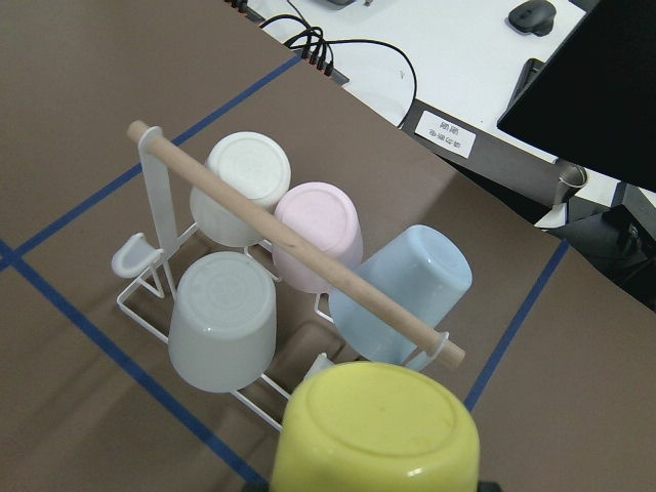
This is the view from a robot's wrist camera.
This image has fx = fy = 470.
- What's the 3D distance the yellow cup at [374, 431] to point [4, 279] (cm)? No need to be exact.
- Roughly 41cm
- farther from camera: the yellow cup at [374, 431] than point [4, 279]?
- No
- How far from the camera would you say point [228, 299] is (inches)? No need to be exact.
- Roughly 11in
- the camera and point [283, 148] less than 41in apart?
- Yes
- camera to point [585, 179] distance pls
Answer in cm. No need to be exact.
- Roughly 69cm
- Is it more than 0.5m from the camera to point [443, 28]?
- Yes
